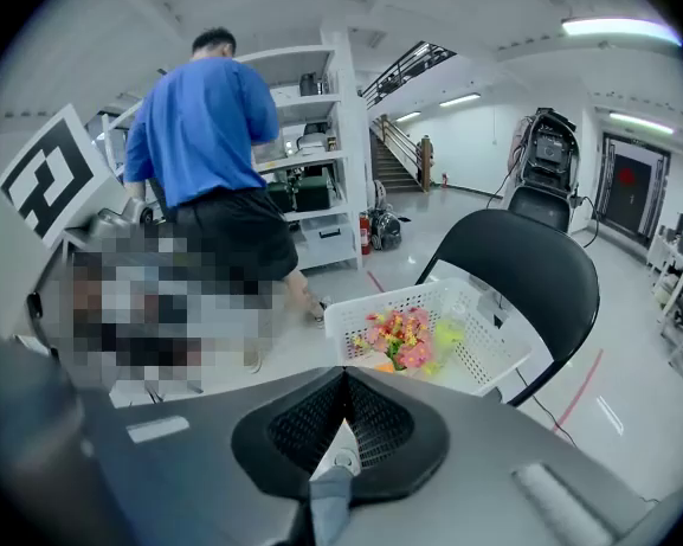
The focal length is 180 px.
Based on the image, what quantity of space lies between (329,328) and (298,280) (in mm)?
610

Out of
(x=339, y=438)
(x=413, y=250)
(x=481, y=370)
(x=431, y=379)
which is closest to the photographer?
(x=481, y=370)

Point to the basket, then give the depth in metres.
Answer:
(470, 323), 0.360 metres

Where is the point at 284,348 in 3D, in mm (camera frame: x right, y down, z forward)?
(-351, 464, 1026)

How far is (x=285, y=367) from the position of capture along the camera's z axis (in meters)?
0.92

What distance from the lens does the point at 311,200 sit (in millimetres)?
1264

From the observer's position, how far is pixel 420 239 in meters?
2.05

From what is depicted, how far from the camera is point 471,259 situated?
39.4 cm

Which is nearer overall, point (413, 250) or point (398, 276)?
point (398, 276)

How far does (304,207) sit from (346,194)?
567 mm

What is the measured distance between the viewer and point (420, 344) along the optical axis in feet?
0.98

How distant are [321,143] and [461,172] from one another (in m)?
4.52

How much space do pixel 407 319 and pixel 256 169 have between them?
51.13 inches

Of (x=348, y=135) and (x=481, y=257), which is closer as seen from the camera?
(x=481, y=257)

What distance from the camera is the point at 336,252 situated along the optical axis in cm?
153.4

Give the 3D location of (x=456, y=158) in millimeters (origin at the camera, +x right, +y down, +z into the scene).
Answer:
(2964, -3022, 3747)

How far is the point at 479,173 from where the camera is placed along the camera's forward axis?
329.9 cm

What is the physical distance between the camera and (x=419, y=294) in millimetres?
389
